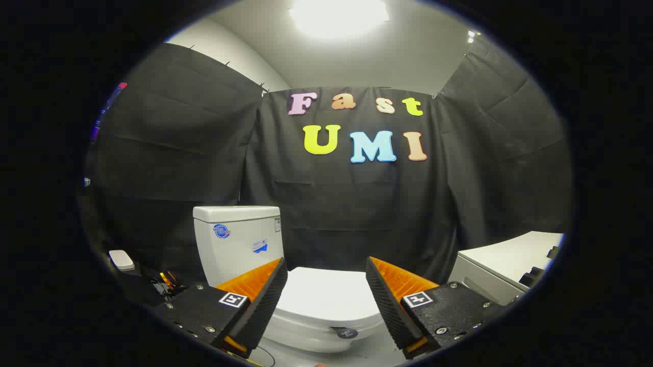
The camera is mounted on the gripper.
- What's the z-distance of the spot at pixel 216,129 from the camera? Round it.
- about 102 cm
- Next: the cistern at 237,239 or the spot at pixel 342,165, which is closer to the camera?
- the cistern at 237,239
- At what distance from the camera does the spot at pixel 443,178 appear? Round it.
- about 110 cm
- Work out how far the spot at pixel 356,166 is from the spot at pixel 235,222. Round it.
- about 105 cm
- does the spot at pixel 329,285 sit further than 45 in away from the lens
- no
